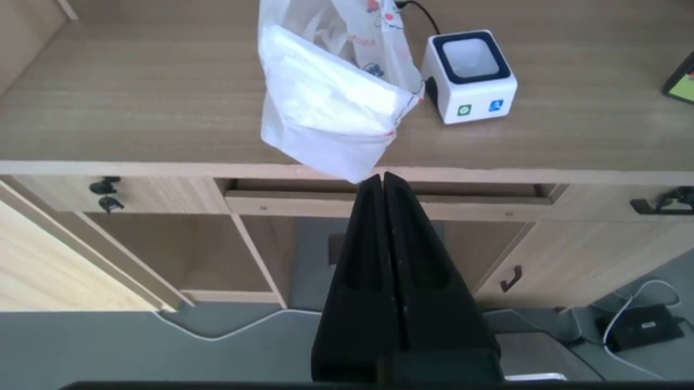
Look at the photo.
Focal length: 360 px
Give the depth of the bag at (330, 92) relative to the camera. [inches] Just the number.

14.2

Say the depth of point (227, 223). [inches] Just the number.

43.4

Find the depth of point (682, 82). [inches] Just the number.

19.4

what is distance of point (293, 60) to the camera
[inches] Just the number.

14.5

